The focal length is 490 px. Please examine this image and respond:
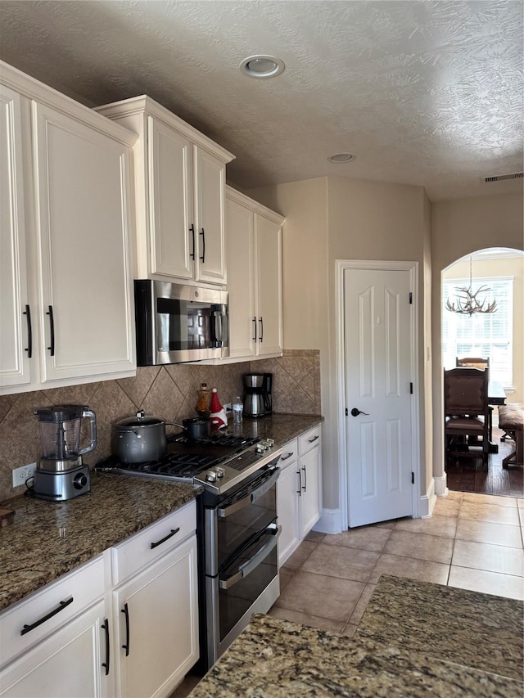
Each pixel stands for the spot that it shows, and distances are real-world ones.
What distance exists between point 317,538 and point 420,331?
186 cm

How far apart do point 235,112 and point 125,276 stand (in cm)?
116

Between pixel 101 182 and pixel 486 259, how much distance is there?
8.58m

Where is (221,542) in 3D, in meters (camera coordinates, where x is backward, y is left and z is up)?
(-2.25, 0.19, -0.90)

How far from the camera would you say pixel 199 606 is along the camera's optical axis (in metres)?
2.18

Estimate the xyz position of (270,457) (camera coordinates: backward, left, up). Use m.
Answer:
(-2.76, -0.05, -0.62)

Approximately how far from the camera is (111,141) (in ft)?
6.76

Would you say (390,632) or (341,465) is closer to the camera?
(390,632)

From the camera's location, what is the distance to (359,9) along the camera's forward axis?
176cm

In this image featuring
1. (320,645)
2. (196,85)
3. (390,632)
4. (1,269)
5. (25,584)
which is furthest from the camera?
(196,85)

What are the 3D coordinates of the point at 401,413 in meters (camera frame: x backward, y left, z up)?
(-4.02, -1.15, -0.53)

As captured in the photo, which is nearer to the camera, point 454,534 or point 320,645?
point 320,645

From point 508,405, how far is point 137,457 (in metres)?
5.81

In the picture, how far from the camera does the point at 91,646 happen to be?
158 cm

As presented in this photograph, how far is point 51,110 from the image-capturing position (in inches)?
69.4

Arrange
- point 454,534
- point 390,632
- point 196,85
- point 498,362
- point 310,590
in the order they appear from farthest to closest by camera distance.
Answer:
point 498,362 → point 454,534 → point 310,590 → point 196,85 → point 390,632

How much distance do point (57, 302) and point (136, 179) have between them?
2.47ft

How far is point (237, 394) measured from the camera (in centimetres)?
390

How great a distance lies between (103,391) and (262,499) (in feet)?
3.33

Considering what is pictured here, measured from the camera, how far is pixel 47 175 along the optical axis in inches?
69.3

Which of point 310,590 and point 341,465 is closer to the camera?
point 310,590

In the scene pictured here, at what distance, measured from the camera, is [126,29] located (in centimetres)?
185

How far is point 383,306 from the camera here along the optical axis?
3939 mm
